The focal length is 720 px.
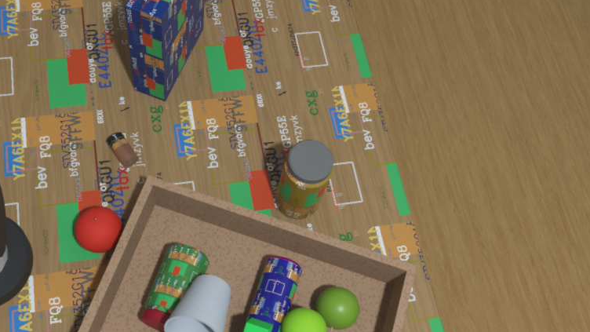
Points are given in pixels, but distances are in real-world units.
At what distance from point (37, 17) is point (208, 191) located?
1.383 feet

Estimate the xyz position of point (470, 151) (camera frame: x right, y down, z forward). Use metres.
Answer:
(0.493, -0.040, 2.025)

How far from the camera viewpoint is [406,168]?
1974 mm

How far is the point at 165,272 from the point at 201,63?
38.9 centimetres

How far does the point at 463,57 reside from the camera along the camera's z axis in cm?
216.7

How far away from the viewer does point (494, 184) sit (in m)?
1.99

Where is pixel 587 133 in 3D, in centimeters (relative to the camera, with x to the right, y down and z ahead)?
(85.4, -9.6, 210.8)

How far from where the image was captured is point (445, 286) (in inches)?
72.36

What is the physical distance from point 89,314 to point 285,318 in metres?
0.26

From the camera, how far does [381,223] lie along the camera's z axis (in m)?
1.12

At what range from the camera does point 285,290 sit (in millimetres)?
995

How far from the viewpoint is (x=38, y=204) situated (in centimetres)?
105.7

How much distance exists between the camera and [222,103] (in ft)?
3.85

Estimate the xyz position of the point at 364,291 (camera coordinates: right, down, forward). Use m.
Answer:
(0.103, 0.185, 1.063)

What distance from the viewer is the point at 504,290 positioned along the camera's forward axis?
6.086 ft
